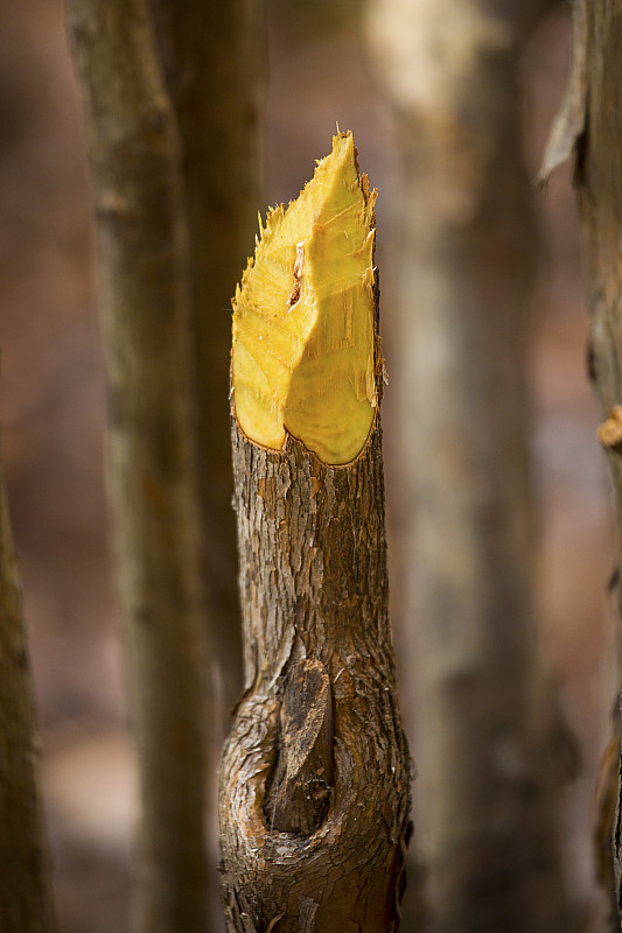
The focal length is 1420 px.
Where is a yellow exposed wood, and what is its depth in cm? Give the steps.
Location: (312, 317)
Edge pixels: (298, 436), (340, 133)
Apparent size = sqrt((340 - 298)^2 + (436 - 133)^2) = 306 px
Real size: about 9.2 cm
Depth = focal length * real size / apparent size = 1420 * 9.2 / 306 = 42.7 cm
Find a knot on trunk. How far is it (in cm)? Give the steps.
Location: (303, 752)
Edge pixels: (294, 834), (313, 661)
Apparent size = sqrt((313 - 294)^2 + (834 - 661)^2) = 174 px
Real size: about 5.4 cm
Depth = focal length * real size / apparent size = 1420 * 5.4 / 174 = 44.1 cm
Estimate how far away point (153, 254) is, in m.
0.580
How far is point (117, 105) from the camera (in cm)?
56.3
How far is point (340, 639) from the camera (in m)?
0.443
